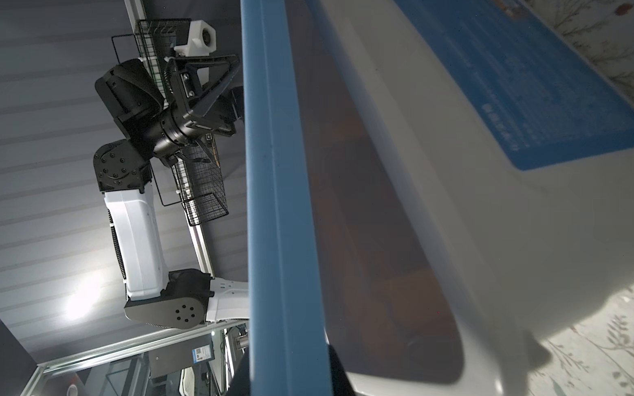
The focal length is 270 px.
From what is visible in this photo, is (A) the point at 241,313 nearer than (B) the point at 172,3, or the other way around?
(A) the point at 241,313

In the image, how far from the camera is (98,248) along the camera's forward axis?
0.674m

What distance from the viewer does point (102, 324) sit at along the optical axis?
75.2cm

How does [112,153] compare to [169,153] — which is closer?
[112,153]

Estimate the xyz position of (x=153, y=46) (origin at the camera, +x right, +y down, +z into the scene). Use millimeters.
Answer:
(-347, -300, 552)

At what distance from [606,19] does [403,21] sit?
0.141 metres

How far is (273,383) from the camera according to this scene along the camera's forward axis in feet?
0.205

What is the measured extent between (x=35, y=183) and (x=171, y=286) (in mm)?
455

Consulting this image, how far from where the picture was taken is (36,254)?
2.063ft

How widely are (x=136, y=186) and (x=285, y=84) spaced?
1.227ft

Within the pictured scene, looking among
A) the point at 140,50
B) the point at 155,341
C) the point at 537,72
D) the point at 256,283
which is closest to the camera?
the point at 256,283

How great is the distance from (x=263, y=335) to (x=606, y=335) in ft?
0.874

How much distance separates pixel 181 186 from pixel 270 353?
692 millimetres

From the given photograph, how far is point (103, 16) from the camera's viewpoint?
52.0 cm

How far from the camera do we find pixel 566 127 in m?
0.128

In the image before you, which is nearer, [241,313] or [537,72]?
[537,72]

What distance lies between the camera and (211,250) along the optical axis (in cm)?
79.3

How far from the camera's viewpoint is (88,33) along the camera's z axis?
521 millimetres

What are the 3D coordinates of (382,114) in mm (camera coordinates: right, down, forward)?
(22, -27, 99)

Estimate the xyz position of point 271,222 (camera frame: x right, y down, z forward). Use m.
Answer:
(-0.014, 0.007, 0.078)

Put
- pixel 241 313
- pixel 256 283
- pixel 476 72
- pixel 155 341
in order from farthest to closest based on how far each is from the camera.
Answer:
pixel 155 341 → pixel 241 313 → pixel 476 72 → pixel 256 283

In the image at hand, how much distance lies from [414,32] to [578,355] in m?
0.262

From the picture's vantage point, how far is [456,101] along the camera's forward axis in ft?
0.382
